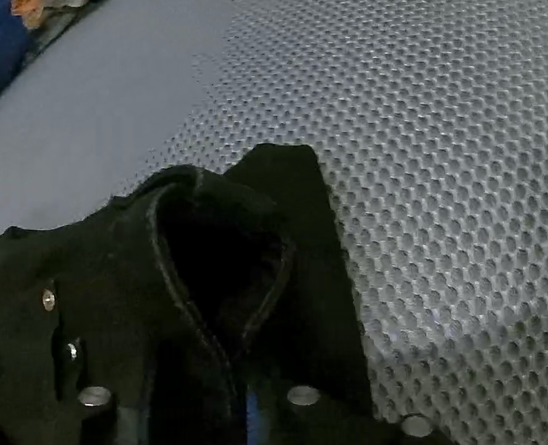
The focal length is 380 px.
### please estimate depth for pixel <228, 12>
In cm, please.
22.0 cm

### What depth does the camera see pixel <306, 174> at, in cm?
14.4 cm

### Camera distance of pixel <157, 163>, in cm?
19.9 cm

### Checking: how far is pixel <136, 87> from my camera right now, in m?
0.242 m

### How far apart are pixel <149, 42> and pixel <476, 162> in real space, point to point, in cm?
24.4 cm

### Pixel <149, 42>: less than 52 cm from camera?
yes

